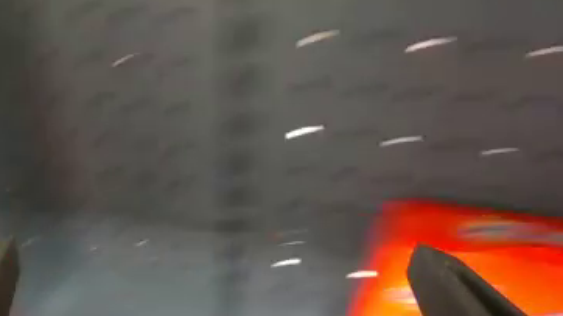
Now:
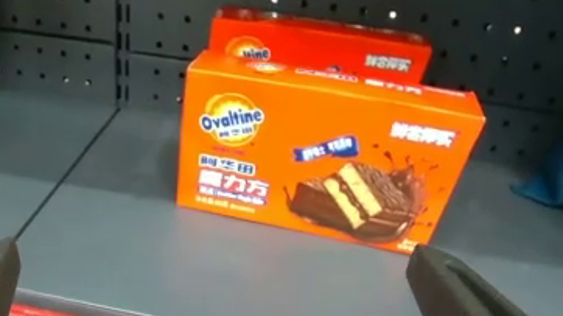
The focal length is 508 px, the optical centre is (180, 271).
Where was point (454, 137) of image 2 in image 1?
out of view
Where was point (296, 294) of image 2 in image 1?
out of view
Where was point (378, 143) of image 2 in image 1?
out of view
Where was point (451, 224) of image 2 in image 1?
out of view
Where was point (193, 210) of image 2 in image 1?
out of view
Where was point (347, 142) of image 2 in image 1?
out of view
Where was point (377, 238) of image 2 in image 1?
out of view
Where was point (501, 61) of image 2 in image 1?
out of view
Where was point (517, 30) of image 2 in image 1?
out of view
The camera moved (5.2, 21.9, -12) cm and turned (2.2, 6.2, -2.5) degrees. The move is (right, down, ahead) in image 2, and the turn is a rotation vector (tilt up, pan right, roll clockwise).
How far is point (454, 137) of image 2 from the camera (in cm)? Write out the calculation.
In image 1: out of view, so can't triangulate
Estimated depth: about 29.7 cm
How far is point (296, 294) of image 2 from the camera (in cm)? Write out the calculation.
In image 1: out of view, so can't triangulate
Estimated depth: about 30.4 cm
